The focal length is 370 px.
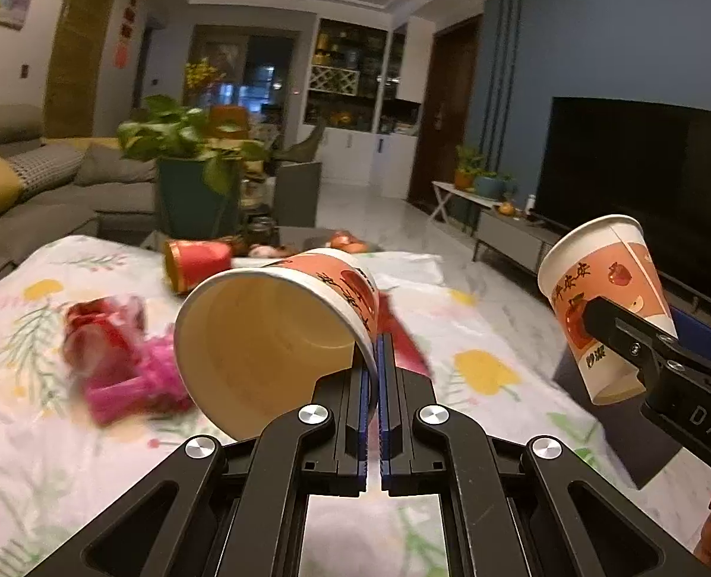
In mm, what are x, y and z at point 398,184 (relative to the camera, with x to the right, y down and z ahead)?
(562, -1350, 4578)

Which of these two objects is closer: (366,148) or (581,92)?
(581,92)

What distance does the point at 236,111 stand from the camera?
9.179 feet

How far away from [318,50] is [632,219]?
519.6 cm

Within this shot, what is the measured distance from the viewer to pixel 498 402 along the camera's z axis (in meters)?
0.29

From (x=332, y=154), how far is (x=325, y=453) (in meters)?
5.07

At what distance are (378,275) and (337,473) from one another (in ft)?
1.52

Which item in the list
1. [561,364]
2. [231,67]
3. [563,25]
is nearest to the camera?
[561,364]

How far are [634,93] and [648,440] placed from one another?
6.946 feet

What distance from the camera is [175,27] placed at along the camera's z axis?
140.03 inches

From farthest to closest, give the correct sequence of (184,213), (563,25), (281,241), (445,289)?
1. (563,25)
2. (281,241)
3. (184,213)
4. (445,289)

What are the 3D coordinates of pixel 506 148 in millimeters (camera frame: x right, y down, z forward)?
(1245, -1144, 2652)

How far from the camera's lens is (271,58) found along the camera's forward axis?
13.612ft

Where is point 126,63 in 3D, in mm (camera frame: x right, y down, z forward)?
(-2610, -2390, 2834)

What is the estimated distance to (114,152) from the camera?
1671 mm

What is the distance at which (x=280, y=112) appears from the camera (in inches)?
176.92

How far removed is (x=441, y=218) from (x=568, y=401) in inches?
135.77

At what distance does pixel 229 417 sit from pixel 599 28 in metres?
2.71

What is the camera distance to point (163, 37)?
3.57m

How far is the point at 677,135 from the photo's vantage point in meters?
1.08

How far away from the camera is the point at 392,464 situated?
7.2 cm

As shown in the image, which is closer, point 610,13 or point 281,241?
point 281,241

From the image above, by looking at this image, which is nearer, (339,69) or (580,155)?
(580,155)
